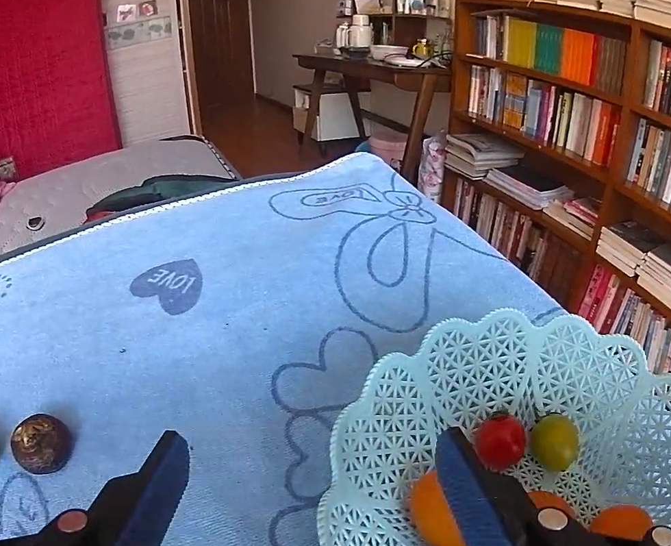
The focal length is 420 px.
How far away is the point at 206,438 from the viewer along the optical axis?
21.8 centimetres

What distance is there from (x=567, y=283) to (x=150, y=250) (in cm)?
144.7

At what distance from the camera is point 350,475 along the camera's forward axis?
0.525 ft

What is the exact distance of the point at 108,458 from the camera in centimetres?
20.1

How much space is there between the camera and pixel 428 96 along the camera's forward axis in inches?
64.07

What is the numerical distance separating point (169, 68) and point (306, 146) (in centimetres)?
126.4

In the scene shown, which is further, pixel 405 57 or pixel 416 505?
pixel 405 57

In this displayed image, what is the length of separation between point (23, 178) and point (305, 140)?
2018 mm

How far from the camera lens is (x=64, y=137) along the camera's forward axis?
233.3 centimetres

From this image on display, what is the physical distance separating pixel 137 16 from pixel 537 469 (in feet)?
11.379

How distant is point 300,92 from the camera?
9.472ft

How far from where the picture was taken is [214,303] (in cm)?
31.2

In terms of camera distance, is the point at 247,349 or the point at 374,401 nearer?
the point at 374,401

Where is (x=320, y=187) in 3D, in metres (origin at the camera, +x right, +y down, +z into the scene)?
(-0.017, -0.100, 0.484)

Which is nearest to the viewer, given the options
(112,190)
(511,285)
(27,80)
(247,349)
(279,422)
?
(279,422)

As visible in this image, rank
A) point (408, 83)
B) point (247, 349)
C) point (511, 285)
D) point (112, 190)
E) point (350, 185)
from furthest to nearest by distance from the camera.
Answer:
1. point (408, 83)
2. point (112, 190)
3. point (350, 185)
4. point (511, 285)
5. point (247, 349)

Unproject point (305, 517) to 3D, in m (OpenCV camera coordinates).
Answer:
(-0.014, 0.120, 0.183)

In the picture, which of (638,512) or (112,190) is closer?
(638,512)

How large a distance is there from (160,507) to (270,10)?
4971mm

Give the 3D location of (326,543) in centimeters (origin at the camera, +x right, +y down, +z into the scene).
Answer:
(-0.2, 9.1, 12.2)

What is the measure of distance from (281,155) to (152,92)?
114.6 centimetres

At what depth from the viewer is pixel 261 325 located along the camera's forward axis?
29.2 cm

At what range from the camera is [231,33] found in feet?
15.246
